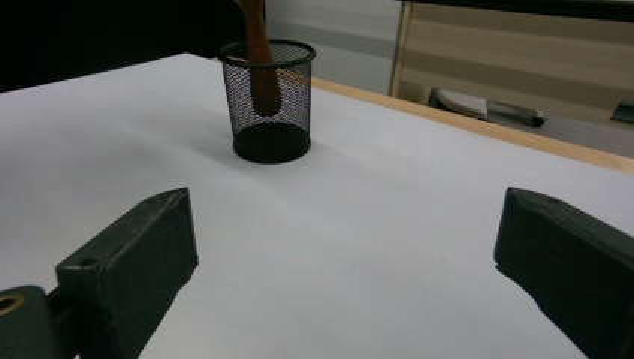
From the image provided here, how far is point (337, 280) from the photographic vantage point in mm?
210

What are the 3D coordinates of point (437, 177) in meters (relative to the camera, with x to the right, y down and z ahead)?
(0.116, -0.002, 0.311)

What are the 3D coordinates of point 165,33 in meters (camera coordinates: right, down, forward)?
(-0.548, -0.527, 1.171)

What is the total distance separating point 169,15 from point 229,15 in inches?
13.60

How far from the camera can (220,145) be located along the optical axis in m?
0.351

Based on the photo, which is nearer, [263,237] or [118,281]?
[118,281]

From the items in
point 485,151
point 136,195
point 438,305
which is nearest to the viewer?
point 438,305

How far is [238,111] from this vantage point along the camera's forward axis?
302 millimetres

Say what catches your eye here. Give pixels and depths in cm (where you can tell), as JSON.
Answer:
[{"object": "brush handle", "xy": [259, 45], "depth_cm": 30.1}, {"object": "mesh cup", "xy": [266, 100]}]

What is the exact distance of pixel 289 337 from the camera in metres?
0.178

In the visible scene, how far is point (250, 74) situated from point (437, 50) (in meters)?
1.293

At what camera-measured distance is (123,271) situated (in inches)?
2.41

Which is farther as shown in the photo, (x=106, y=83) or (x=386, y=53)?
(x=386, y=53)

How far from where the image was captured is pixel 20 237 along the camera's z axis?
0.233m

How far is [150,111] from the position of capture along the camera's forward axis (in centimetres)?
42.0

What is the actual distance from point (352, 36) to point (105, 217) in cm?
147.1

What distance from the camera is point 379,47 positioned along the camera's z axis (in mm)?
1451

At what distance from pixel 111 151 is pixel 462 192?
0.348m
